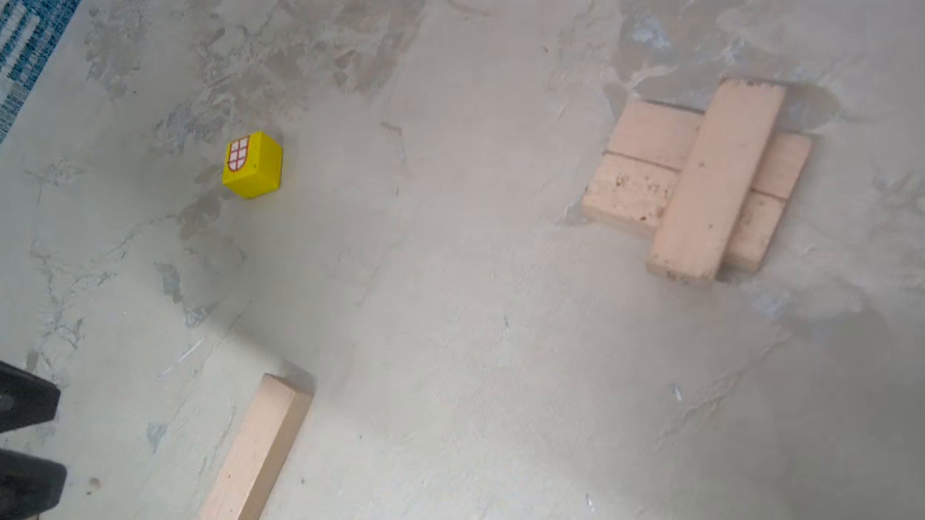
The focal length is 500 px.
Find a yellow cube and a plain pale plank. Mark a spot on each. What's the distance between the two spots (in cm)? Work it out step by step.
Yellow cube: at (251, 154), depth ≈ 30.4 cm
Plain pale plank: at (717, 176), depth ≈ 18.7 cm
Difference in the image plane ≈ 23.0 cm
Depth difference = 30.4 - 18.7 = 11.7 cm
Straight-line distance = sqrt(difference in the image plane^2 + depth difference^2) = sqrt(23.0^2 + 11.7^2) = 25.8 cm
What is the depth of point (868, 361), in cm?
17.8
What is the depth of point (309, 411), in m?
0.264
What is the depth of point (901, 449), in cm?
16.9
